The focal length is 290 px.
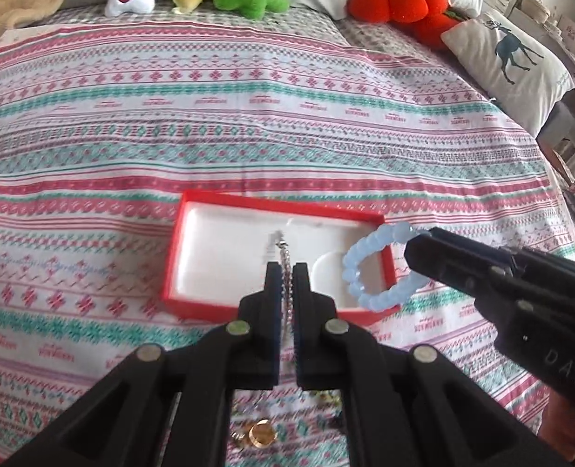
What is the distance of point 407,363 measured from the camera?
0.224 feet

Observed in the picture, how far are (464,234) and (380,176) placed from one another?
14.8 cm

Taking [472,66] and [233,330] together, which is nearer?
[233,330]

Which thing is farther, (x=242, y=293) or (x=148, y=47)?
(x=148, y=47)

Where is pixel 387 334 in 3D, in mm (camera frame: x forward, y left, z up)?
(250, -94, -98)

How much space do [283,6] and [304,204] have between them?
0.520 meters

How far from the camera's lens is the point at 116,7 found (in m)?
0.351

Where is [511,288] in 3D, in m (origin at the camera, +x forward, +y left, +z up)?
(0.081, -0.082, -0.023)

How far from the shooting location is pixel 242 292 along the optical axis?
207mm

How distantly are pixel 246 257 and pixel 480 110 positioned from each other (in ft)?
1.599

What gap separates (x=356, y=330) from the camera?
0.078m

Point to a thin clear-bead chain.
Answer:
(284,260)

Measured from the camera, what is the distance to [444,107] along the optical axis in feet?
1.377

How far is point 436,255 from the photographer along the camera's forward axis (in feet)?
0.387

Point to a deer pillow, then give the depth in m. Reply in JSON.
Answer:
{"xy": [510, 56], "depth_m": 0.490}

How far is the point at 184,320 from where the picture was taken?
0.221 meters

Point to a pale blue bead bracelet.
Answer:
(361, 274)

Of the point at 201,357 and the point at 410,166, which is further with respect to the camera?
the point at 410,166

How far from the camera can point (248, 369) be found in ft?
0.231

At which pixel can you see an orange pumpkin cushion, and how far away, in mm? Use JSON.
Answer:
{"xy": [395, 1], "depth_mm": 529}

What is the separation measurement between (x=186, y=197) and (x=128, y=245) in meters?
0.070
